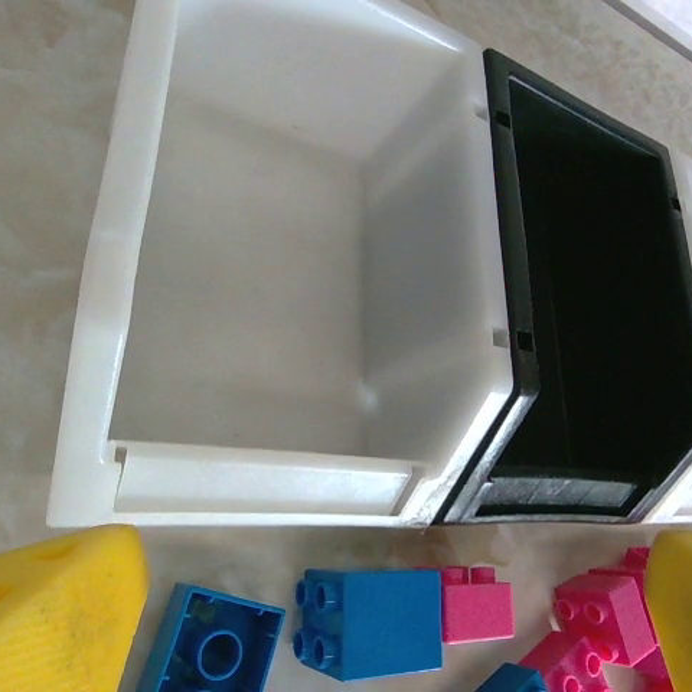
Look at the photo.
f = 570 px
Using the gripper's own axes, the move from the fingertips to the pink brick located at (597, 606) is 3.4 inches right, 5.2 inches down and 4.0 inches forward.
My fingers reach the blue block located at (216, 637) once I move 2.1 inches left, 3.2 inches down and 1.8 inches forward.
